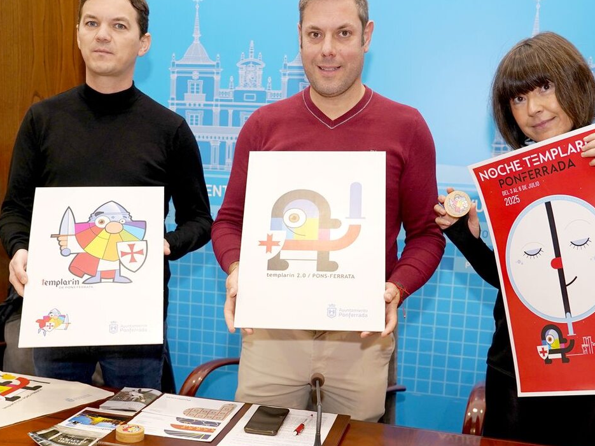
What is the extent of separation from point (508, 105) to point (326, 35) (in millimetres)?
573

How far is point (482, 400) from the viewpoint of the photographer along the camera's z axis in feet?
5.22

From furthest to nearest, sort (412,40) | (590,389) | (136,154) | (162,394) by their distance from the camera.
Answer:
(412,40) > (136,154) > (162,394) > (590,389)

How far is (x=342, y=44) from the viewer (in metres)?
1.65

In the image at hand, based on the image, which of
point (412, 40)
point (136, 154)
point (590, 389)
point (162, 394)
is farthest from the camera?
point (412, 40)

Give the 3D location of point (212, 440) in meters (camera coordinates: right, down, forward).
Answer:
(-0.20, 0.51, 1.31)

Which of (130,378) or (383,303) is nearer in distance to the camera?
(383,303)

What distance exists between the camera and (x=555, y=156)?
1.37 m

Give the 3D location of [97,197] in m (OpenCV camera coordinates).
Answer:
(-0.55, -0.07, 1.59)

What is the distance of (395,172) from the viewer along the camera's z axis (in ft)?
5.51

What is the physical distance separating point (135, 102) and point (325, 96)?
71 cm

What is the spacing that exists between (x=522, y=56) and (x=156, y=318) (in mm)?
1243

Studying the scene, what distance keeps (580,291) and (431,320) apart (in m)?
1.38

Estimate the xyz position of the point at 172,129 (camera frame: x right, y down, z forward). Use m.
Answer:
(-0.43, -0.32, 1.96)

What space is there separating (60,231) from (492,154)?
192 centimetres

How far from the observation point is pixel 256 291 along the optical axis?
142cm

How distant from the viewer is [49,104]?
199 centimetres

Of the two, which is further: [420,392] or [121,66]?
[420,392]

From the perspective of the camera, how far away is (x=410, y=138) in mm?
1707

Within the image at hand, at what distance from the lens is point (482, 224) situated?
2.60 metres

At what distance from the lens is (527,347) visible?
1.41 metres

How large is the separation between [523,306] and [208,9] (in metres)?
2.18
